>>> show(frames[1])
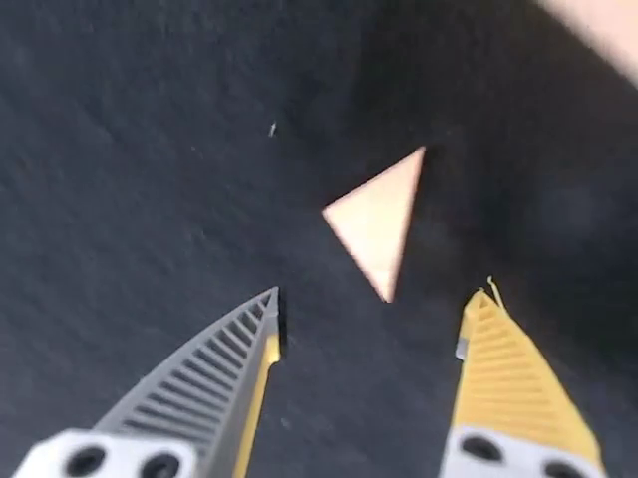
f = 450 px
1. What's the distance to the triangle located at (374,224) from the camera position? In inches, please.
Roughly 5.6 in.
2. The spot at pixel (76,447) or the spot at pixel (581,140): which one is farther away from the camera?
Looks like the spot at pixel (581,140).
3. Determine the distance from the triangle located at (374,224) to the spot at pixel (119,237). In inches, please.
Best guess: 3.7 in.
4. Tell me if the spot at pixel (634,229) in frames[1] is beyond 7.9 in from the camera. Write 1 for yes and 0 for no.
0
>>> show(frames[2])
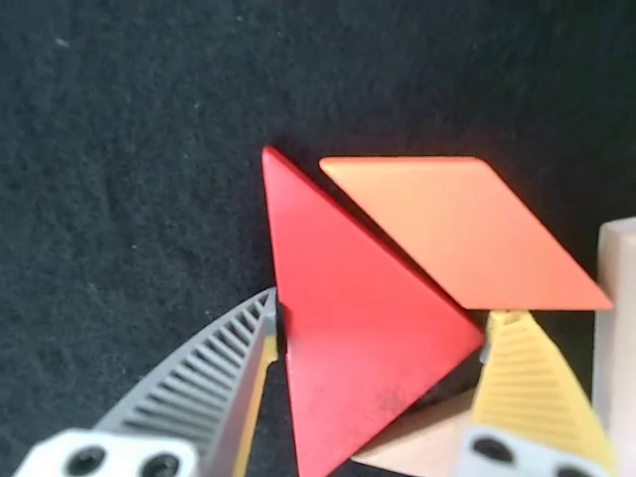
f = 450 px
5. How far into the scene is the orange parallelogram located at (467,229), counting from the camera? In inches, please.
3.9 in or so.
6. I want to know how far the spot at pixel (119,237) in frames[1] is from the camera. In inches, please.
Estimated at 6.6 in.
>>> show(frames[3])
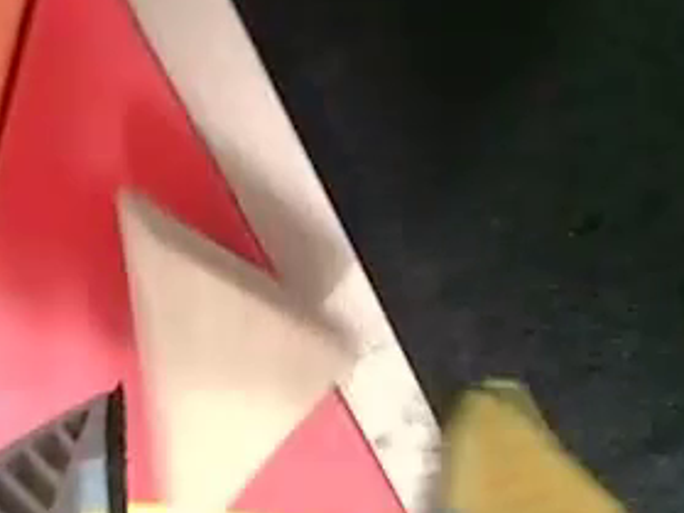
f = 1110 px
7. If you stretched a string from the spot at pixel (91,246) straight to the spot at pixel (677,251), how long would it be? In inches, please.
Somewhere around 3.2 in.
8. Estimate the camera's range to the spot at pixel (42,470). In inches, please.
The spot at pixel (42,470) sits about 4.2 in away.
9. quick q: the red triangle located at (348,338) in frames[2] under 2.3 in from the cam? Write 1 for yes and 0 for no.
0
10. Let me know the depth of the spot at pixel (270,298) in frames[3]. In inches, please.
About 5.3 in from the camera.
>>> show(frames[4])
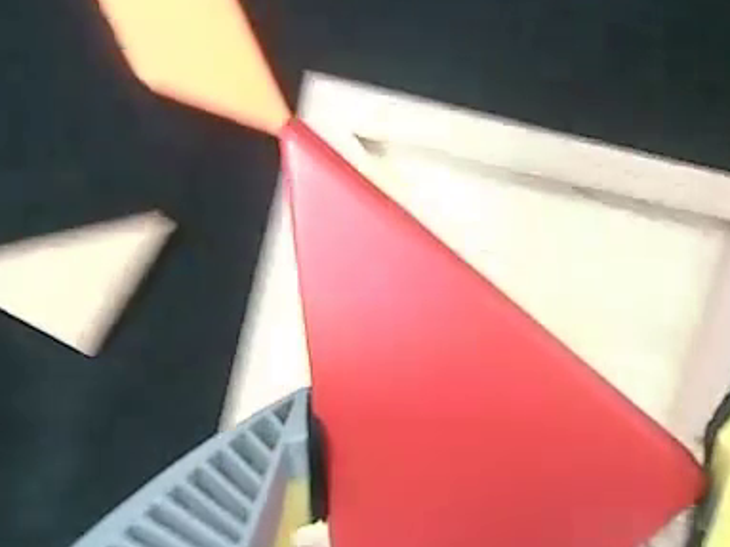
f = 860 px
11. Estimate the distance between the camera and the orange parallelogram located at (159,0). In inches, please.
Depth: 7.1 in.
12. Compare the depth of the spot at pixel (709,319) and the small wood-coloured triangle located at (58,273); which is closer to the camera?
The small wood-coloured triangle located at (58,273).
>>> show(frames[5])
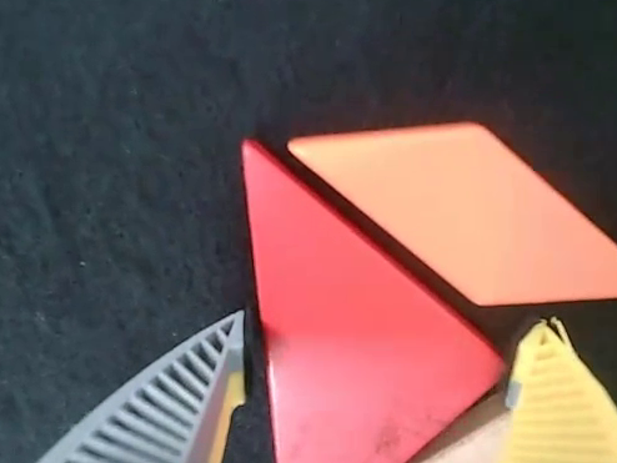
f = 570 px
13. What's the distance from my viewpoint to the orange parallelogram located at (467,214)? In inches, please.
Approximately 4.1 in.
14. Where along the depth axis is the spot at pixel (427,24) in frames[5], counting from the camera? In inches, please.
4.0 in from the camera.
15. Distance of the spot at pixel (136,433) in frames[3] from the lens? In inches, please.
Around 5.5 in.
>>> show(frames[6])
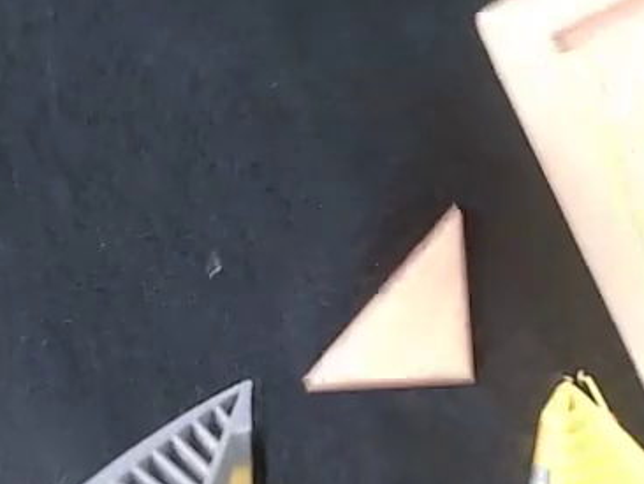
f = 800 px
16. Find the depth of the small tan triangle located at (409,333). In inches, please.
Maybe 6.4 in.
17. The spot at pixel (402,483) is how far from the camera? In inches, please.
Close to 6.5 in.
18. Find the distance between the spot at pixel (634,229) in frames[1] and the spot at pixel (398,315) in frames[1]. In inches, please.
Approximately 2.8 in.
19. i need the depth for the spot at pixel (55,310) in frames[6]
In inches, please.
Somewhere near 6.9 in.
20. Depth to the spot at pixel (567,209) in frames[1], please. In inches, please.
Maybe 5.1 in.
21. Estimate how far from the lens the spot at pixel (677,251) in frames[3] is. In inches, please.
Approximately 6.2 in.
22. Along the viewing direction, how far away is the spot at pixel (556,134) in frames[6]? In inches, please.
Somewhere near 6.2 in.
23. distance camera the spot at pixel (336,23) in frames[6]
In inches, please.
Maybe 6.5 in.
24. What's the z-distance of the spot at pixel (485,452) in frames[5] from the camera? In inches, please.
The camera is 4.5 in from the spot at pixel (485,452) in frames[5].
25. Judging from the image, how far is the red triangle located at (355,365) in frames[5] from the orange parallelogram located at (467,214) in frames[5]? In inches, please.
It comes to 1.4 in.
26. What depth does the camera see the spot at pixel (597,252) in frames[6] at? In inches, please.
6.1 in, roughly.
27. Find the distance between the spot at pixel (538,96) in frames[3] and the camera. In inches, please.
It's about 5.6 in away.
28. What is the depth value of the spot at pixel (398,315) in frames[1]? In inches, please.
5.9 in, roughly.
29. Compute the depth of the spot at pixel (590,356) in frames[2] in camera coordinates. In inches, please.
4.5 in, roughly.
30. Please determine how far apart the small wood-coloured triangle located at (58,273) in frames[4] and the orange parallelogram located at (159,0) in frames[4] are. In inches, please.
Close to 2.4 in.
